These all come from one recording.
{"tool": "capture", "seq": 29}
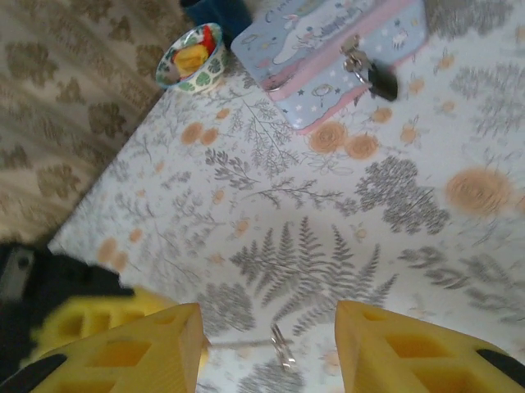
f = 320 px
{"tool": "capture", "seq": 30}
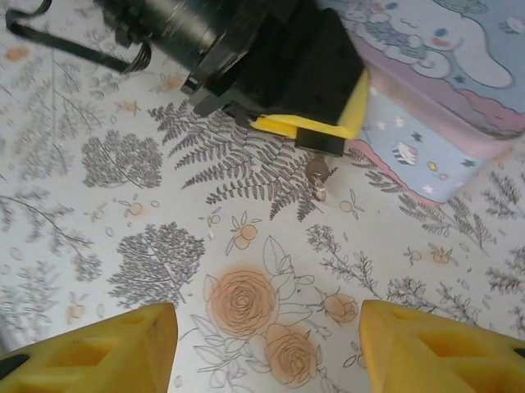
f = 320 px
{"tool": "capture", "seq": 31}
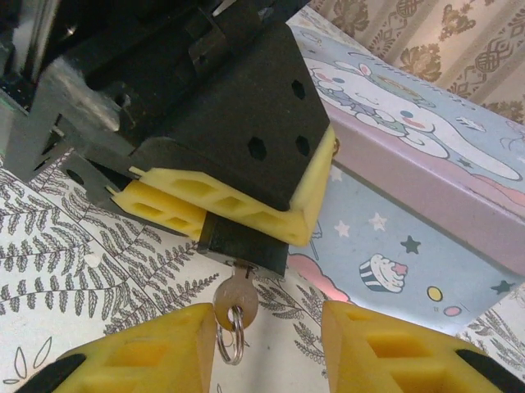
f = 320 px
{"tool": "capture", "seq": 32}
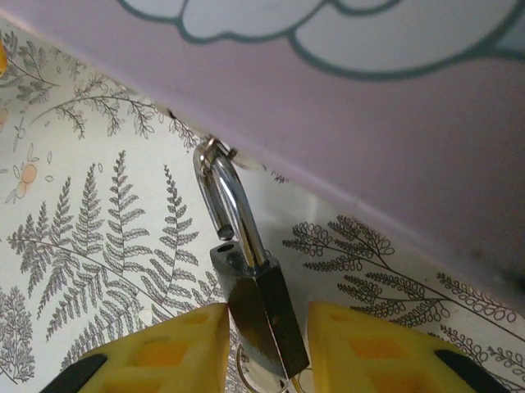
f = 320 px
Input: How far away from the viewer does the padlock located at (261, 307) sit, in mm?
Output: 82
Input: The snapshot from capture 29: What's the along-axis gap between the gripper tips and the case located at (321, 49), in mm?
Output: 252
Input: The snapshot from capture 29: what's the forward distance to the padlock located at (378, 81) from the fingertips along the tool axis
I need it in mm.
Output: 258
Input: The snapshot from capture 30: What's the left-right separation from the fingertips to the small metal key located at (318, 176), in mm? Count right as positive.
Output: +38
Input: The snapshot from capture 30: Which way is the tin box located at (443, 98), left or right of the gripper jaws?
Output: right
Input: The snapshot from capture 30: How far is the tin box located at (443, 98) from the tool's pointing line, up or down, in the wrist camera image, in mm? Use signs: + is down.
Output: -49
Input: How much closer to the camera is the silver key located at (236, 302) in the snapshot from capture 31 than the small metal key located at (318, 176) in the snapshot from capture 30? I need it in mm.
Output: 125
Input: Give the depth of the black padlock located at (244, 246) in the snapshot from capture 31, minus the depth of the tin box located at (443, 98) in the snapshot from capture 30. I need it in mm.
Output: -57
